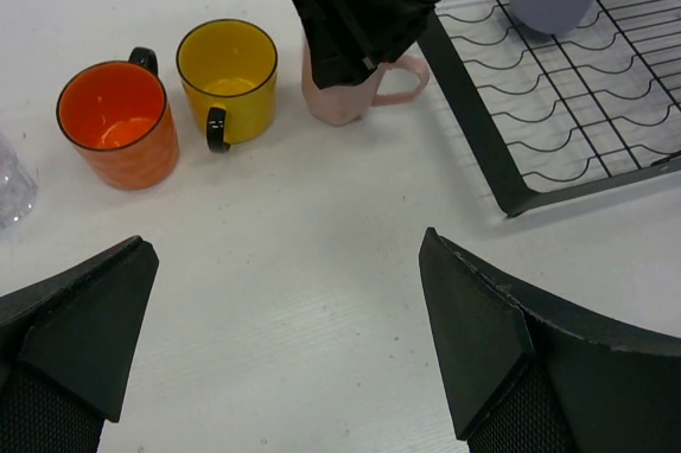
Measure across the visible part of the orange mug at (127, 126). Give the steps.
Actual span: about 11.4 cm
Endpoints: (83, 71), (167, 177)
Span in the image = sqrt((167 - 83)^2 + (177 - 71)^2) = 135 px
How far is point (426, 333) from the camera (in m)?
0.397
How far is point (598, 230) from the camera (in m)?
0.452
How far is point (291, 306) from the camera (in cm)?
39.8
